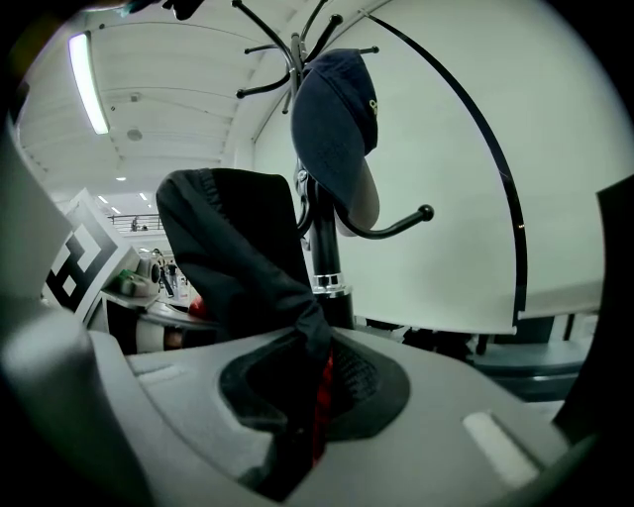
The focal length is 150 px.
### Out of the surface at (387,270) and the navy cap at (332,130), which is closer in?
The navy cap at (332,130) is closest.

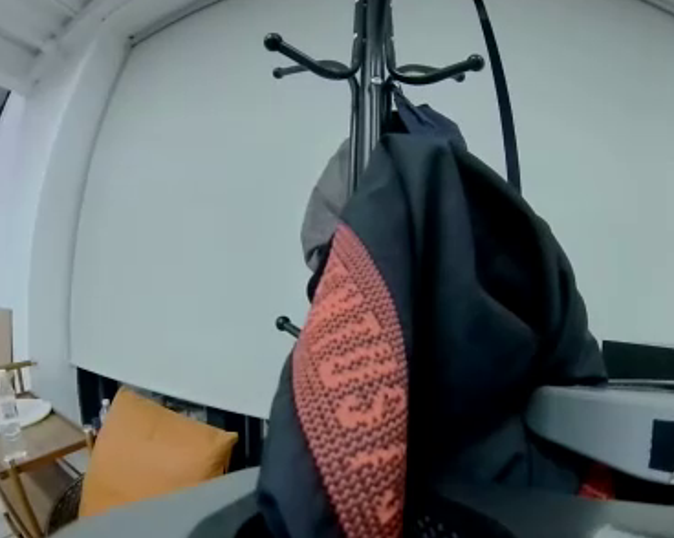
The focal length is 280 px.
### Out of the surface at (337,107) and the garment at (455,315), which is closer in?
The garment at (455,315) is closest.

